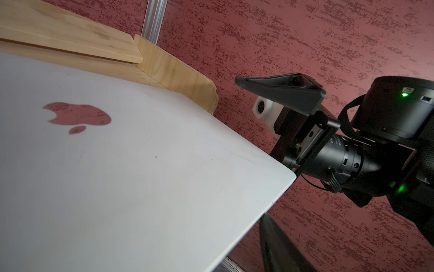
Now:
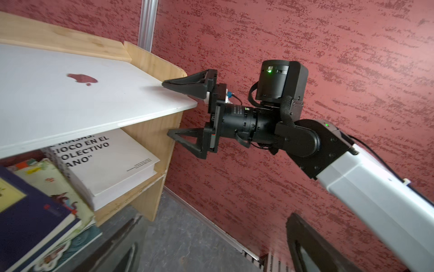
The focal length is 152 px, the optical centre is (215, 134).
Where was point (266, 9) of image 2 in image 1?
[304, 16]
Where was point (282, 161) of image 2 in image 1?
[301, 188]
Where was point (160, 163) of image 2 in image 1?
hidden
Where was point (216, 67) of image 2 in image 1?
[236, 75]
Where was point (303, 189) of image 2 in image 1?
[320, 220]
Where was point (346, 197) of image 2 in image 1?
moved
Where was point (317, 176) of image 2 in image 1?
moved
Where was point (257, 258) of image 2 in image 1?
out of view
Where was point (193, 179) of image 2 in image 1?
hidden
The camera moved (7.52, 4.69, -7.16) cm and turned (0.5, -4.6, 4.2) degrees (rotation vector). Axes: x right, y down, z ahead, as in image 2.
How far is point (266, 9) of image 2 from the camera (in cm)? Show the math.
Same point in image 1: (304, 16)
Lens distortion: small, but non-square pixels can throw off triangulation
Depth ≈ 39.7 cm
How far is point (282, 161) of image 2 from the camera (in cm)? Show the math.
Same point in image 1: (301, 188)
Lens distortion: small
Without the rotation = (301, 188) rotated by (-0.5, 4.6, -4.2) degrees = (322, 185)
Parallax in x = 322 − 282 = 40 px
Pixels from centre = 322 − 215 = 107 px
Depth = (focal length × move right − pixels from centre × move ahead) / parallax = (152 × 7.52 − 107 × (-7.16)) / 40 = (1143.04 − (-766.12)) / 40 = 1909.16 / 40 = 47.7 cm
